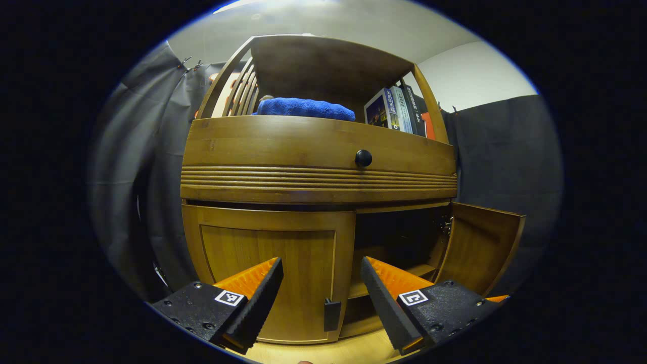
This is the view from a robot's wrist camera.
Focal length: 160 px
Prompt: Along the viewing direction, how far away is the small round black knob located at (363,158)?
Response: 8.6 in

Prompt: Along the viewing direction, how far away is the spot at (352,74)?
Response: 18.8 in

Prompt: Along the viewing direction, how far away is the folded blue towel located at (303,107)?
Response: 10.0 in

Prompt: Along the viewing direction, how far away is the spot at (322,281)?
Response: 9.1 in

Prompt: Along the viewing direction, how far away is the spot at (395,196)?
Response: 9.3 in

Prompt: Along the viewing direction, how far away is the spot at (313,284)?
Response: 9.0 in

